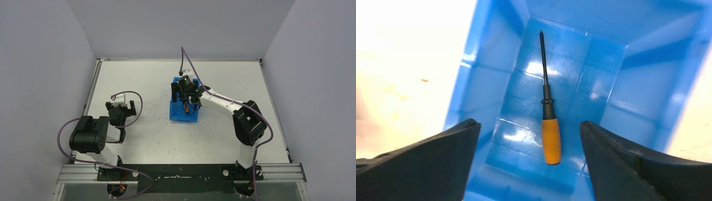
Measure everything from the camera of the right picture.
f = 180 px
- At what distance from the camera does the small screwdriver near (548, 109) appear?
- 231 mm
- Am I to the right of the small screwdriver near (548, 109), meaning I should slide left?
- No
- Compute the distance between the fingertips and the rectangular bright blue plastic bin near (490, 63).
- 70 mm
